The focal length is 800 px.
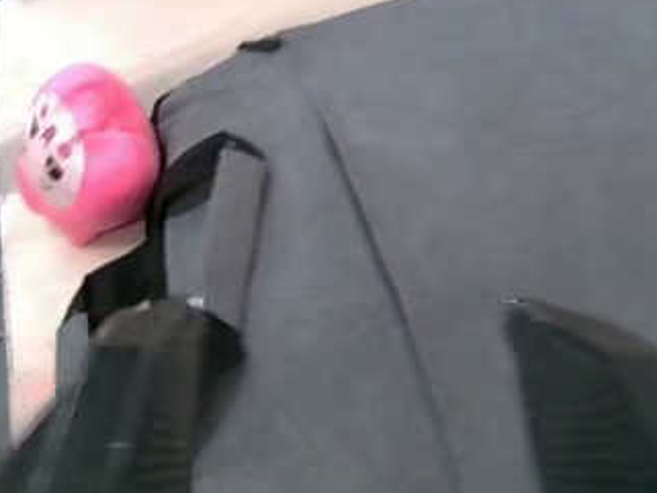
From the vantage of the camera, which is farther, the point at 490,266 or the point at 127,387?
the point at 490,266

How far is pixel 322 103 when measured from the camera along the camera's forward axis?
39.3cm

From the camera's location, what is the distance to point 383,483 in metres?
0.236

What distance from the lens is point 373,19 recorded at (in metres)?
0.446

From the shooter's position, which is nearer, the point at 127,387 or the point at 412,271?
the point at 127,387

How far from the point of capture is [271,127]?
1.257 ft

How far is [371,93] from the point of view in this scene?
0.392 meters

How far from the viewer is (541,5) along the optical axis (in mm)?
414

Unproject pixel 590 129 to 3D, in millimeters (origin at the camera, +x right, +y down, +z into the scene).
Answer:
(107, -48, 336)

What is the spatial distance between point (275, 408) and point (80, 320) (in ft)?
0.416

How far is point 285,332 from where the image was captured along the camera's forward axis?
287mm

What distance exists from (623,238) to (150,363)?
245 mm

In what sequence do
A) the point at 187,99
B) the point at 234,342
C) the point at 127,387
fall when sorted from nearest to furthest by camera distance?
the point at 127,387 < the point at 234,342 < the point at 187,99

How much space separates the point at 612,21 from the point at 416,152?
124mm

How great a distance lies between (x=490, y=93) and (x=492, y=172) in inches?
2.22

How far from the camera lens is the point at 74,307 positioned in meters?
0.356

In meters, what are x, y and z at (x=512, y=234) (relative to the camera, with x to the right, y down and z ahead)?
(0.067, -0.004, 0.302)

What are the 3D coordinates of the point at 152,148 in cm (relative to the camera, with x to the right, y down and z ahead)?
(-9.1, -5.0, 40.8)

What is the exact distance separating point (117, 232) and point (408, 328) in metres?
0.184

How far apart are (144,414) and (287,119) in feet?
1.069

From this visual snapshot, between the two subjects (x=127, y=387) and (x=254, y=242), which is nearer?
(x=127, y=387)

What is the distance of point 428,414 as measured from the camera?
9.85 inches

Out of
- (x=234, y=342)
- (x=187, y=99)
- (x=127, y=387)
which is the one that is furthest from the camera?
(x=187, y=99)
